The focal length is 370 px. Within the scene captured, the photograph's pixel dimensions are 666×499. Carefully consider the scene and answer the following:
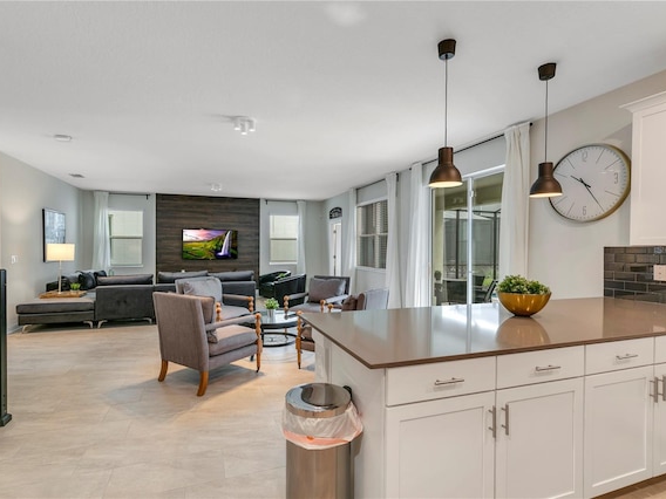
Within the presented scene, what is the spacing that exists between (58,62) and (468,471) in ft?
11.1

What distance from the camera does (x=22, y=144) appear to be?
14.7 ft

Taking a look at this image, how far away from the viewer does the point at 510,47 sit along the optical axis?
235cm

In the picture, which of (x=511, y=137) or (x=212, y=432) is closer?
(x=212, y=432)

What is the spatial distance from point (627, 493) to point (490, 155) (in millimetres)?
3334

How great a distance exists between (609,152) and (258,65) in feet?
9.13

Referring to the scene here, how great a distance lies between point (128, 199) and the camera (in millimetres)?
8527

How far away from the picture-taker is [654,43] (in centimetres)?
236

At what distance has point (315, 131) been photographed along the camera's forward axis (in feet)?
13.2

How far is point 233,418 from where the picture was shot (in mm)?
2860

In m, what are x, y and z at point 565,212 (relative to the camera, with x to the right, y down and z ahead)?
(2.05, -0.33, 3.35)

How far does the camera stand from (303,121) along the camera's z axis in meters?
3.68

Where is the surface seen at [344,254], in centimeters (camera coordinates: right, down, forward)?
(24, 12, 848)

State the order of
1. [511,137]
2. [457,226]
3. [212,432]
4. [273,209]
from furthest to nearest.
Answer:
[273,209]
[457,226]
[511,137]
[212,432]

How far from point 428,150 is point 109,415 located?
4.41 m

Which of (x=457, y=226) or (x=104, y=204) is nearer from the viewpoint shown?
(x=457, y=226)

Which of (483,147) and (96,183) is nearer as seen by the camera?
(483,147)

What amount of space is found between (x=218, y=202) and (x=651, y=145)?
27.5ft

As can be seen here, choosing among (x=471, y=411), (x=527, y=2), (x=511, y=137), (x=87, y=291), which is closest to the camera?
(x=471, y=411)

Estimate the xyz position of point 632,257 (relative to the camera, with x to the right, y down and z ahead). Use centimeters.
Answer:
(226, 6, 288)

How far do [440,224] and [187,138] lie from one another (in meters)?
3.59

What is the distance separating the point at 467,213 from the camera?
491cm

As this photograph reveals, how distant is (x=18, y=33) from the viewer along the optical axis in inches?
84.1
